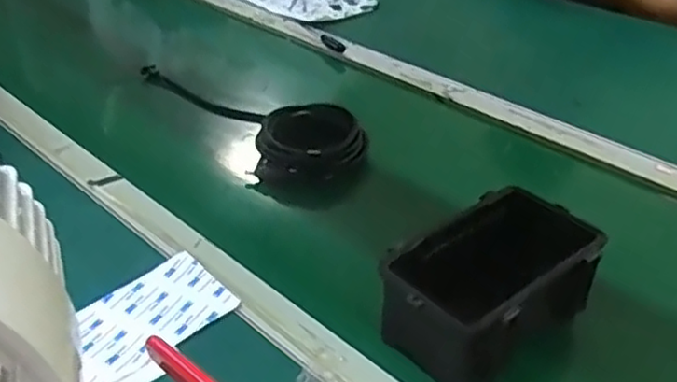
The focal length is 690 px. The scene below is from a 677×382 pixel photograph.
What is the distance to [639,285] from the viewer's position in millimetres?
1251

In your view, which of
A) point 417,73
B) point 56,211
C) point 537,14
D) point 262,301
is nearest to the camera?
point 262,301

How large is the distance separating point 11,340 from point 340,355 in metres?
0.35

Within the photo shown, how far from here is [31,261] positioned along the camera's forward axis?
0.30 metres

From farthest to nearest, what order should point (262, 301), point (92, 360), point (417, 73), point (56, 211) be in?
point (417, 73) > point (56, 211) > point (262, 301) > point (92, 360)

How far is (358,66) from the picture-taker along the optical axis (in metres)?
1.02

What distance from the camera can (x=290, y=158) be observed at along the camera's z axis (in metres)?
0.80

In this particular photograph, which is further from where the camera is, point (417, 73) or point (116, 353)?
point (417, 73)

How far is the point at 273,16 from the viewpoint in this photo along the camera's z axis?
3.831 ft

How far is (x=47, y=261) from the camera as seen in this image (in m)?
0.31

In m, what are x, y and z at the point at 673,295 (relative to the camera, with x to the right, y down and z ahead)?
(0.570, 0.179, 1.218)

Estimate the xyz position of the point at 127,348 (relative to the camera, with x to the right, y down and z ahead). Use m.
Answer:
(-0.173, 0.129, 0.557)

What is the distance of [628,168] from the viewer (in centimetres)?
79.2

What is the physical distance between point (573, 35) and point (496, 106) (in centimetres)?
37.9

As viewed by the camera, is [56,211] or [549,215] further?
[56,211]

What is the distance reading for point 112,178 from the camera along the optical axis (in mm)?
765

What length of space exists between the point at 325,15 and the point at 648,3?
0.65m

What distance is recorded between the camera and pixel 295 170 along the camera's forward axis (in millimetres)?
799

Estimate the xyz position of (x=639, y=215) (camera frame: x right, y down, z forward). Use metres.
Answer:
(0.527, 0.043, 1.254)

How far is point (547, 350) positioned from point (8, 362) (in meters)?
0.49

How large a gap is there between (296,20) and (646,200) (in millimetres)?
680

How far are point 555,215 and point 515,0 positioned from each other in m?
0.82

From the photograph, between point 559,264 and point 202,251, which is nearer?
point 559,264
